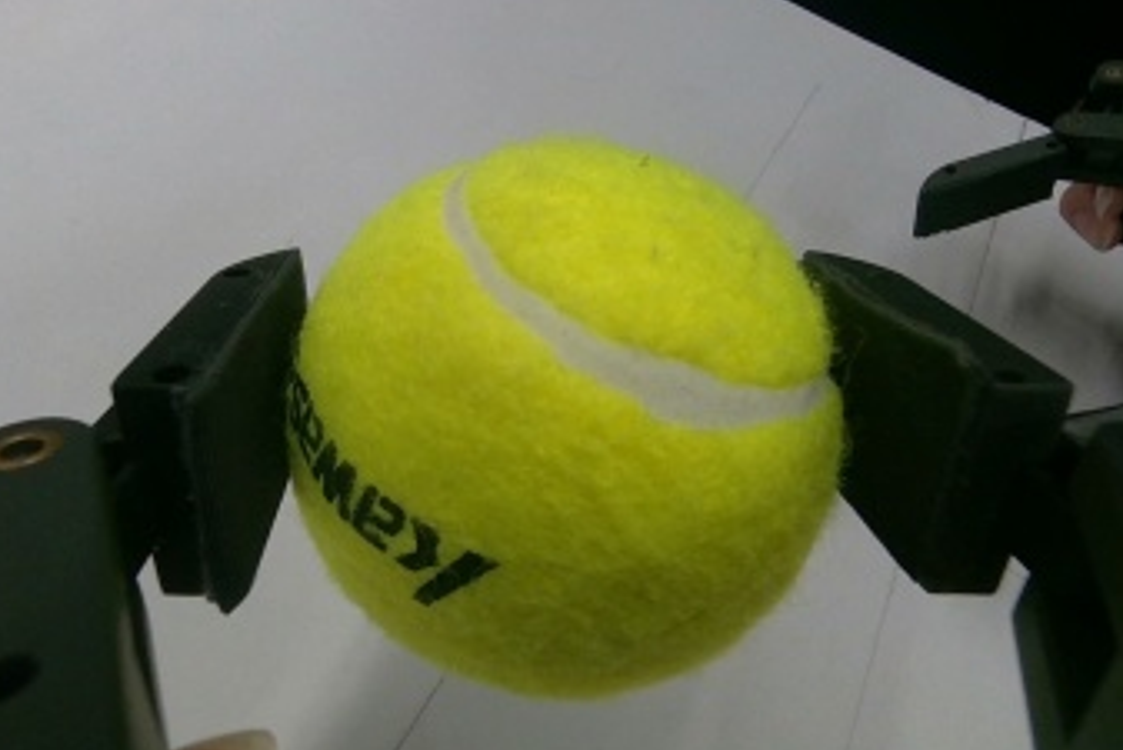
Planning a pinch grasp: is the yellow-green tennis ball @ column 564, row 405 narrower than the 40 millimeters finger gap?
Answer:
No
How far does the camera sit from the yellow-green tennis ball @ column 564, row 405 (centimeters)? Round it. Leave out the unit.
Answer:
7
